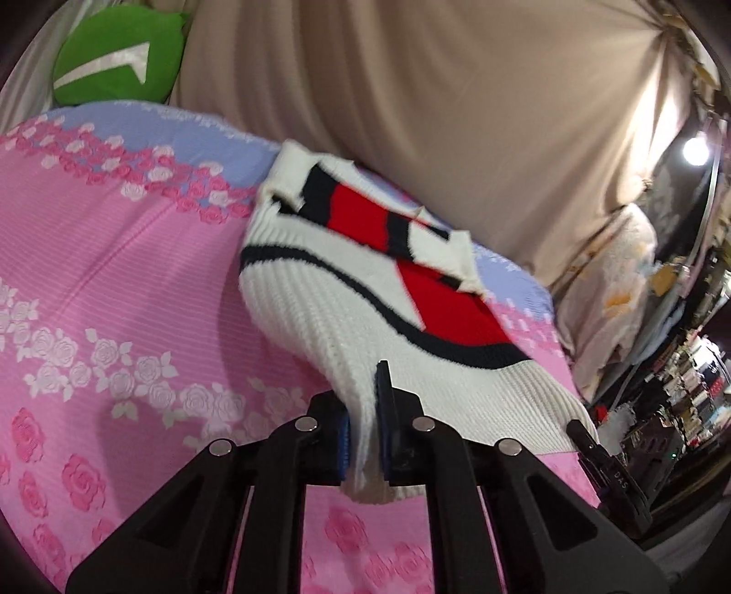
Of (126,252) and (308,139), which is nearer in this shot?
(126,252)

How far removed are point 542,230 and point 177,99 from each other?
99.2cm

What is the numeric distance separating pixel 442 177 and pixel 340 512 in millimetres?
616

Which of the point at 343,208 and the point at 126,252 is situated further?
the point at 343,208

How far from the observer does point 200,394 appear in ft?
0.560

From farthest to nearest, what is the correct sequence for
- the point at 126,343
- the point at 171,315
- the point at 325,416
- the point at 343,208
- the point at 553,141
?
the point at 553,141
the point at 343,208
the point at 171,315
the point at 126,343
the point at 325,416

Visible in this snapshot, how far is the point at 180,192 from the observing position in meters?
0.283

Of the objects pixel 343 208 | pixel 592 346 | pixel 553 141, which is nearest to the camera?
pixel 343 208

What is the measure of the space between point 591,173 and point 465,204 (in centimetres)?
39.5

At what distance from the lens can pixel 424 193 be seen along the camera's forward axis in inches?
24.03

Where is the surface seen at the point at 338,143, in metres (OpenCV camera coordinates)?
(-0.059, -0.351, 0.570)

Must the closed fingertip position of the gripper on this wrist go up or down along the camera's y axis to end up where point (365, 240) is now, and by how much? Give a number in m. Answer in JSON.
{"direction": "up", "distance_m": 0.112}

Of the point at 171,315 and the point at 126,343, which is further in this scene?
the point at 171,315

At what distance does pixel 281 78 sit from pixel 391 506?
700mm

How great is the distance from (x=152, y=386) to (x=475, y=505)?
205 millimetres

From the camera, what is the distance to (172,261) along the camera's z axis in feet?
0.732

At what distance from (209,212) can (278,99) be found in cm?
36.6

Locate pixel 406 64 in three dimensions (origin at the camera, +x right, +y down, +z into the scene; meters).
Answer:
(0.078, -0.434, 0.385)

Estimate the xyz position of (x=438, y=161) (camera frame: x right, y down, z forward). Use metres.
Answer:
(0.158, -0.291, 0.537)

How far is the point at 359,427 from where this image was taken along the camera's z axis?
0.089m

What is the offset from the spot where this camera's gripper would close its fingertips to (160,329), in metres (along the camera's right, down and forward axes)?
(-0.162, -0.009, 0.049)

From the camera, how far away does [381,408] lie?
0.294 ft

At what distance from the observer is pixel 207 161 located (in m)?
0.347

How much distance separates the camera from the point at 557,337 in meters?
0.665

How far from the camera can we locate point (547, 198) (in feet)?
1.892

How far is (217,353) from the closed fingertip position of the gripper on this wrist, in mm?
135

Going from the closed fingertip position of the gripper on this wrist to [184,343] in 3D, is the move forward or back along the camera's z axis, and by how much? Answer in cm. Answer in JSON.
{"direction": "forward", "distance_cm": 5.6}
